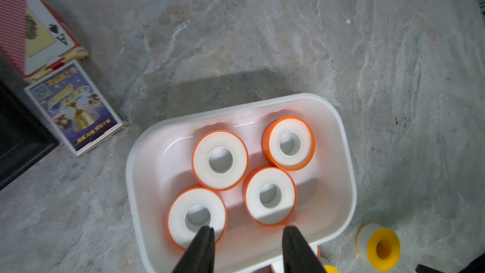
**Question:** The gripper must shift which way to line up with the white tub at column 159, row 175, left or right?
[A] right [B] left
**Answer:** B

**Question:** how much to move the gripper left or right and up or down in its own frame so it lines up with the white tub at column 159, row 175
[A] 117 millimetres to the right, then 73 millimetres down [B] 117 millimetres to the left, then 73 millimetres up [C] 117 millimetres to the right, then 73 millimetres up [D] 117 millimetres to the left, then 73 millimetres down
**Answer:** D

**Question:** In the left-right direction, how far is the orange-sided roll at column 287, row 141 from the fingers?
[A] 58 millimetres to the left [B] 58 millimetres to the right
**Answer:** B

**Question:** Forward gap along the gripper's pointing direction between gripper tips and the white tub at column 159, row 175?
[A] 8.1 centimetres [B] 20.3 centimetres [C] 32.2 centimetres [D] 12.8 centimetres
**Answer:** D

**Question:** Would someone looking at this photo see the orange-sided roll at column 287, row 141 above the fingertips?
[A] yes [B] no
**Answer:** A

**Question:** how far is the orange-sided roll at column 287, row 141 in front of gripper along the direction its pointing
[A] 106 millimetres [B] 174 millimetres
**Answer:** B

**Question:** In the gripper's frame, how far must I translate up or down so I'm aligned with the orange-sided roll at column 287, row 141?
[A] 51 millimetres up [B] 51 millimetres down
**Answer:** B

